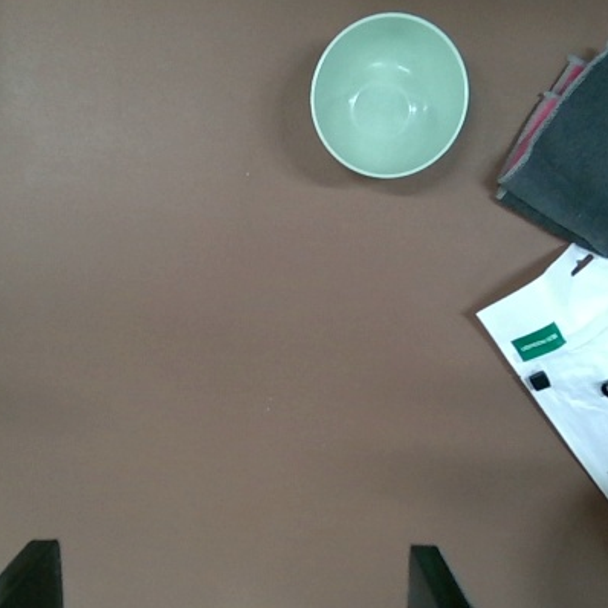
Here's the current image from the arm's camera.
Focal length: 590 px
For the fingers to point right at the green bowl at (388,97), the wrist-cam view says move up.
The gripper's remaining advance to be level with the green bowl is 35.6 centimetres.
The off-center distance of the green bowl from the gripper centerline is 10.6 centimetres to the right.
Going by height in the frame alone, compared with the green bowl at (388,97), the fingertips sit lower.
